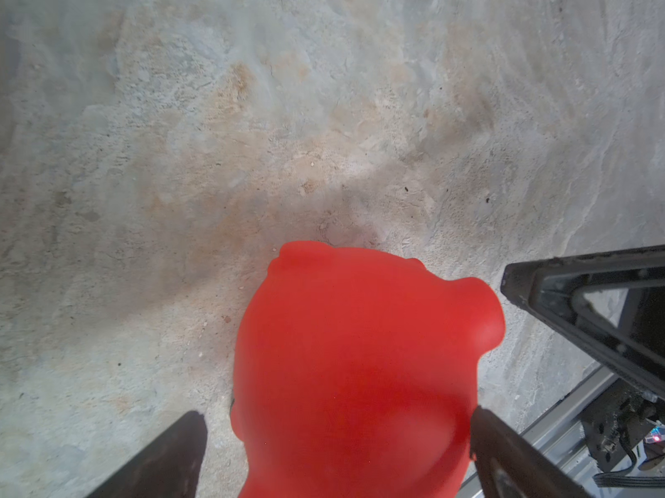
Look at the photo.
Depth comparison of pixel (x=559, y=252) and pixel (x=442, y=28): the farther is pixel (x=559, y=252).
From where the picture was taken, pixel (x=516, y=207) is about 8.4 inches away.
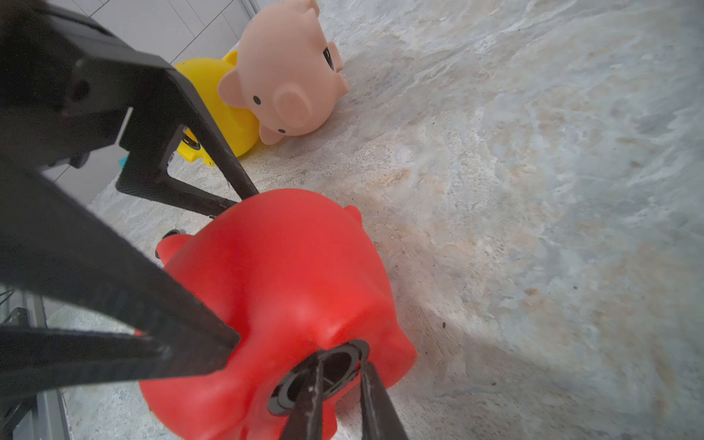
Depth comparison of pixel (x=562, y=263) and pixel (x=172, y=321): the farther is pixel (x=562, y=263).
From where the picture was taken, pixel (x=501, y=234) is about 6.1 inches away.
